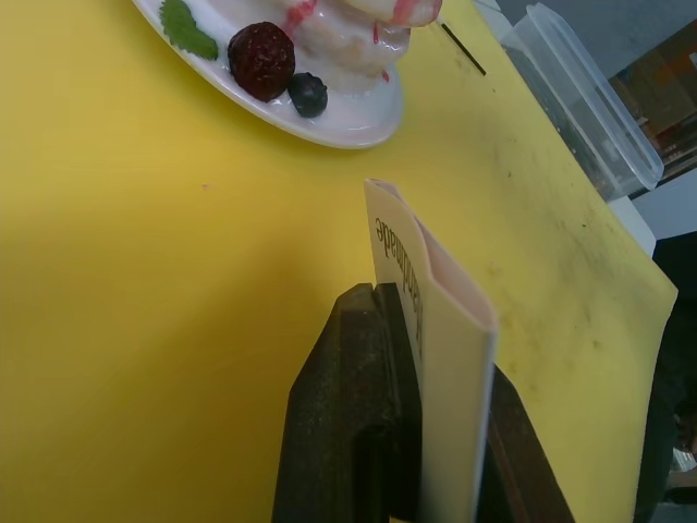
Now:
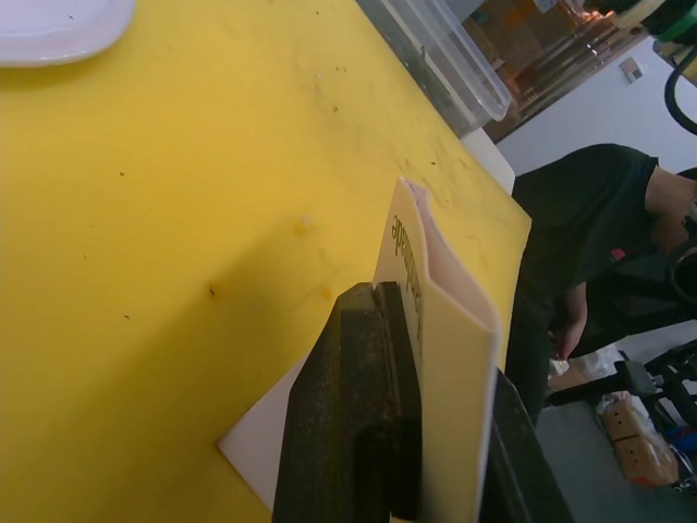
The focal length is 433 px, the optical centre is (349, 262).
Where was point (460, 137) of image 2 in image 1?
[606, 202]
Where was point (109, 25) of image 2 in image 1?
[390, 119]
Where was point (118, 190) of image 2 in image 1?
hidden
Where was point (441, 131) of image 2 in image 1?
[590, 195]
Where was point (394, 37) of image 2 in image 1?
[552, 106]
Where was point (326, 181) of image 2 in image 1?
[505, 236]
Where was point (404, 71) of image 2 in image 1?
[558, 137]
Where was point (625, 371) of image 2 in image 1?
out of view
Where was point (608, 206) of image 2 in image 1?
out of view
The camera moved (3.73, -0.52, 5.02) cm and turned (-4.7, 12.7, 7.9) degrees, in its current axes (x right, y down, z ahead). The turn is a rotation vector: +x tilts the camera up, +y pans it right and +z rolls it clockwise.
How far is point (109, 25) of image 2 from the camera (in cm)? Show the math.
Same point in image 1: (390, 119)
Lens distortion: small
Without the rotation = (390, 119) rotated by (4.7, -12.7, -7.9) degrees = (270, 79)
Shift in x = 270 − 109 = 161 px
Pixels from centre = 270 − 349 = -79 px
Depth = (focal length × move right − pixels from centre × move ahead) / shift = (433 × 3.73 − (-79) × 5.02) / 161 = (1615.09 − (-396.58)) / 161 = 2011.67 / 161 = 12.5 cm
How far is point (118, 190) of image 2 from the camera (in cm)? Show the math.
Same point in image 1: hidden, so can't triangulate
Depth ≈ 11.2 cm
